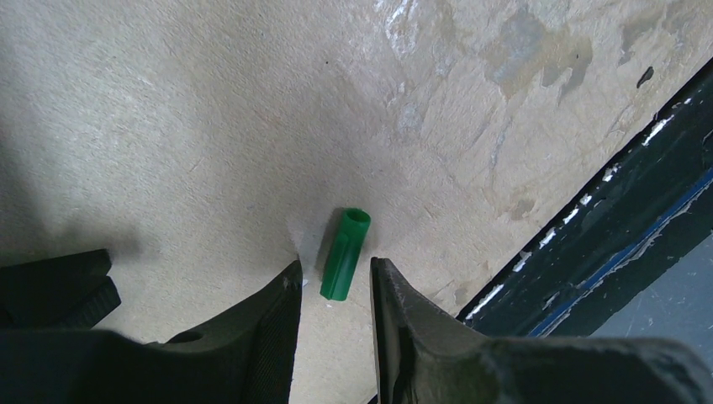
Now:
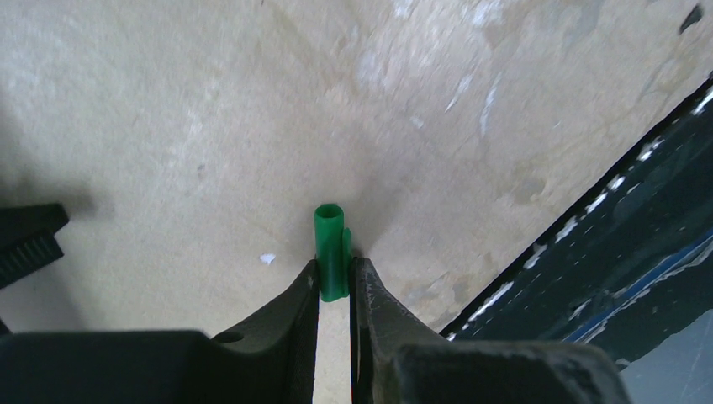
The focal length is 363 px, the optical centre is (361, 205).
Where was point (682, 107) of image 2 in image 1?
[634, 141]
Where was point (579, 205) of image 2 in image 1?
[558, 218]
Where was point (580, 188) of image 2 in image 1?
[559, 205]
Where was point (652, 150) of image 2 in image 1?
[612, 174]
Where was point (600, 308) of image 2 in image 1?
[566, 298]
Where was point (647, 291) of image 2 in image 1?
[601, 282]
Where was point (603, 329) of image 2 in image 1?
[568, 315]
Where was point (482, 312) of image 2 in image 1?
[477, 311]
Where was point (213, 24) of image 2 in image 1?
[280, 81]
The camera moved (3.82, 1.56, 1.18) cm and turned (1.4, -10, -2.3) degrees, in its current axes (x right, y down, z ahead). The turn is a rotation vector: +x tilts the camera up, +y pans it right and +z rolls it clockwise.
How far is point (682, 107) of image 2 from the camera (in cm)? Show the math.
Same point in image 1: (634, 141)
Lens distortion: small
Without the rotation = (634, 141) rotated by (-1.4, 10, 2.3) degrees = (751, 154)
Parallax in x = 751 − 682 = 69 px
Pixels from centre = 751 − 361 = 390 px
Depth = (focal length × move right − pixels from centre × move ahead) / parallax = (363 × 3.82 − 390 × 1.18) / 69 = (1386.66 − 460.2) / 69 = 926.46 / 69 = 13.4 cm
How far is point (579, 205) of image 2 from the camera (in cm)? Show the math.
Same point in image 1: (558, 218)
Lens distortion: small
Without the rotation = (558, 218) rotated by (-1.4, 10, 2.3) degrees = (649, 239)
Parallax in x = 649 − 579 = 70 px
Pixels from centre = 649 − 361 = 288 px
Depth = (focal length × move right − pixels from centre × move ahead) / parallax = (363 × 3.82 − 288 × 1.18) / 70 = (1386.66 − 339.84) / 70 = 1046.82 / 70 = 15.0 cm
